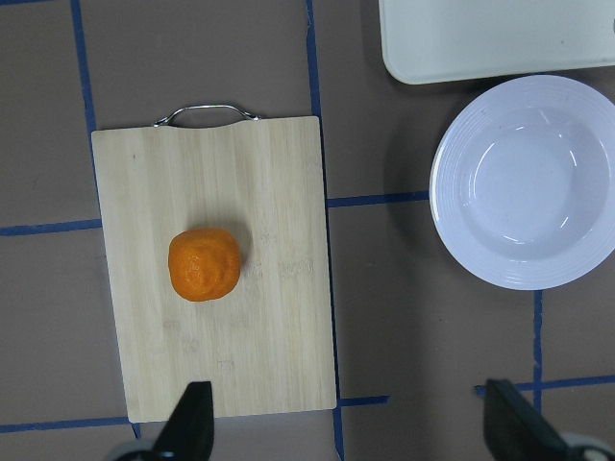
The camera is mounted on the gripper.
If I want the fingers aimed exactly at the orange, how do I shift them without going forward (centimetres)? To point right at the orange, I need to shift 11.6 cm left and 0.6 cm up.
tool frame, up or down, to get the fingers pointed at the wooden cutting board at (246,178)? For pointing at the wooden cutting board at (246,178), the required vertical shift in the gripper's frame is up.
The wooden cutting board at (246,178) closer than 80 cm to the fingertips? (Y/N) Y
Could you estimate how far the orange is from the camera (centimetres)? In camera coordinates, the orange has a depth of 42.5 cm.
